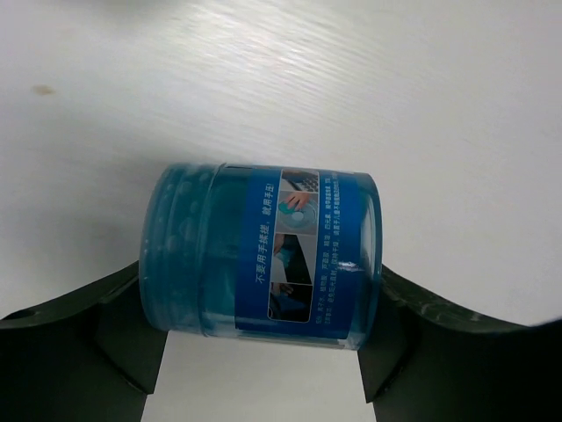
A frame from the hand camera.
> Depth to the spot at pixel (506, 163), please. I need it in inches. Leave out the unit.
9.6
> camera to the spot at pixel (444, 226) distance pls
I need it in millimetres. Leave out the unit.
248
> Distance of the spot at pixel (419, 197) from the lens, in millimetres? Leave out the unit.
235
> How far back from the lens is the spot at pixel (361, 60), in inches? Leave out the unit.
7.8
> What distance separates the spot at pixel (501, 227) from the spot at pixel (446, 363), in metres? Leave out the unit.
0.246
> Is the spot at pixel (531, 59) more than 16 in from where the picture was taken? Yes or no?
No.
